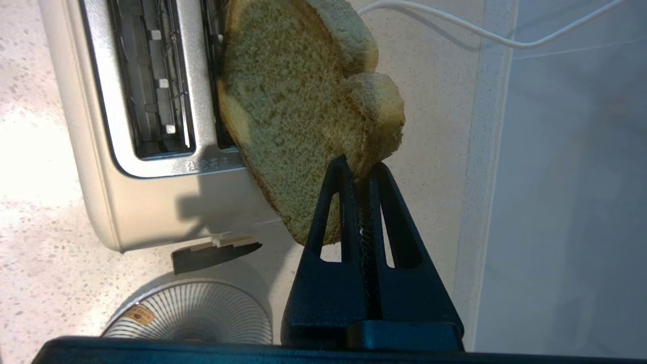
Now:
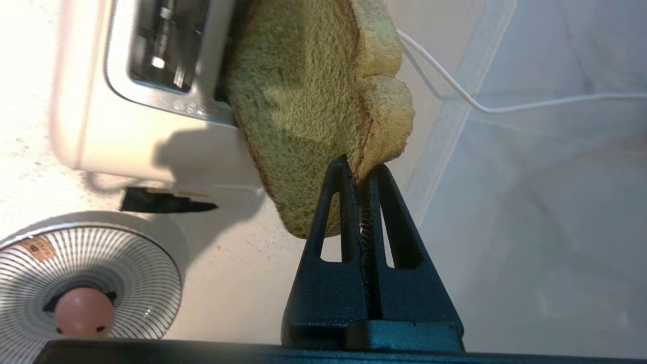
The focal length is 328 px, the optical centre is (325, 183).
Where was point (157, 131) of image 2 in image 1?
[178, 196]
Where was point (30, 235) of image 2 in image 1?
[130, 306]
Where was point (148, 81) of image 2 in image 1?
[156, 154]
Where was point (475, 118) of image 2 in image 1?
[522, 56]
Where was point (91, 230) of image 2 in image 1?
[175, 289]
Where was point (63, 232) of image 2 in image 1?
[154, 297]
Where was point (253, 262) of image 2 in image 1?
hidden
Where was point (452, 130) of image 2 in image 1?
[499, 79]
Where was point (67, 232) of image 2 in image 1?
[157, 295]
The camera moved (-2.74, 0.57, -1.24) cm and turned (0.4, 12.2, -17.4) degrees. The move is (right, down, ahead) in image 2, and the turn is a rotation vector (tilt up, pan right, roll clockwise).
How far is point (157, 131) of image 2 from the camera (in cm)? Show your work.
In image 1: (178, 196)
Lens distortion: small
Corrected for the turn = (178, 196) rotated by (-0.4, -12.2, 17.4) degrees = (88, 138)
Disparity in x = 88 - 157 = -69 px
Pixels from centre = 88 - 325 = -237 px
Depth = (focal length · move right - pixels from centre · move ahead) / disparity = (328 · (-2.74) - (-237) · (-1.24)) / (-69) = (-898.72 - 293.88) / (-69) = -1192.6 / (-69) = 17.3 cm
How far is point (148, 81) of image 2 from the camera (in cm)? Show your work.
In image 1: (156, 154)
Lens distortion: small
Corrected for the turn = (156, 154) rotated by (-0.4, -12.2, 17.4) degrees = (76, 84)
Disparity in x = 76 - 148 = -72 px
Pixels from centre = 76 - 325 = -249 px
Depth = (focal length · move right - pixels from centre · move ahead) / disparity = (328 · (-2.74) - (-249) · (-1.24)) / (-72) = (-898.72 - 308.76) / (-72) = -1207.48 / (-72) = 16.8 cm
